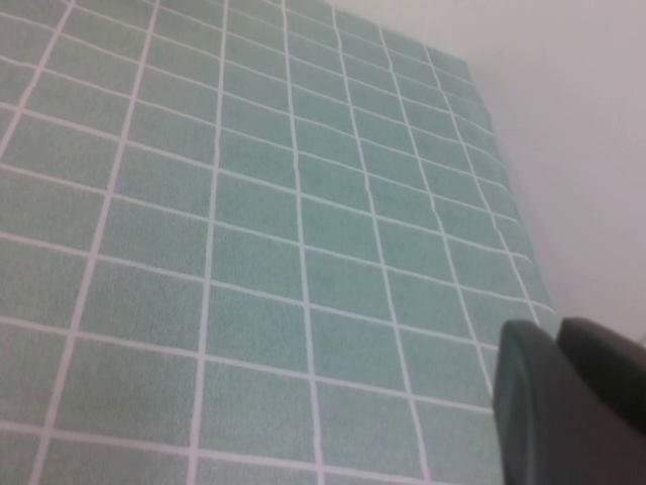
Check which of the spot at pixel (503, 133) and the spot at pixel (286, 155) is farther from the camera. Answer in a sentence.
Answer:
Ranking the spot at pixel (503, 133) and the spot at pixel (286, 155) by depth, the farther comes out as the spot at pixel (503, 133).
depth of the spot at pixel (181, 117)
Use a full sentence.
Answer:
The camera's distance to the spot at pixel (181, 117) comes out to 0.343 m.
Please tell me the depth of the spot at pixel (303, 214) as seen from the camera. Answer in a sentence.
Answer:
From the viewpoint of this photo, the spot at pixel (303, 214) is 0.336 m away.
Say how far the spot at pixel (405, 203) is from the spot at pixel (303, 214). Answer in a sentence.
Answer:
A straight line from the spot at pixel (405, 203) to the spot at pixel (303, 214) would be 0.091 m long.
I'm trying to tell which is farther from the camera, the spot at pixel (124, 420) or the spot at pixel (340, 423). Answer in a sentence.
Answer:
Ranking the spot at pixel (124, 420) and the spot at pixel (340, 423) by depth, the farther comes out as the spot at pixel (340, 423).
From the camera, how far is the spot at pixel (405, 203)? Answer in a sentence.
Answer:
The z-distance from the camera to the spot at pixel (405, 203) is 0.398 m.
